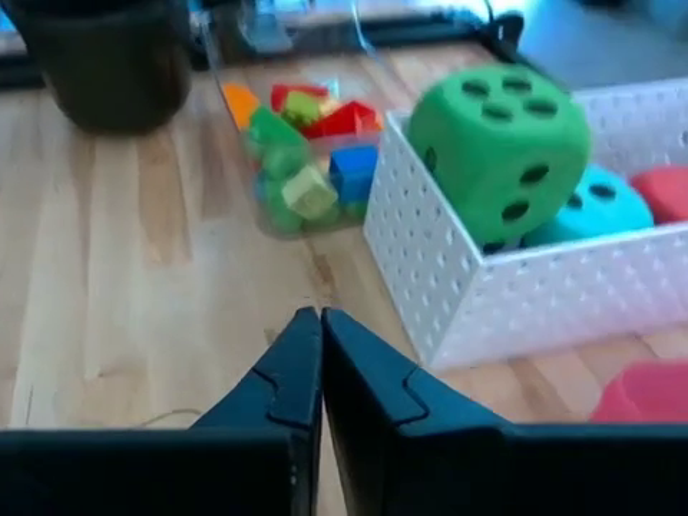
After rotating the image 180 degrees, does the green die at (498, 128) appear to the left of the blue brick at (351, 169)?
Answer:
yes
Suppose a pointer is wrongly resting on the blue brick at (351, 169) instead of the green die at (498, 128). To fix it, should it slide right or left in the picture?
Answer:
right
To get the green die at (498, 128) sharp after focusing on the blue brick at (351, 169), would the focus have to move closer in?
Answer:
yes
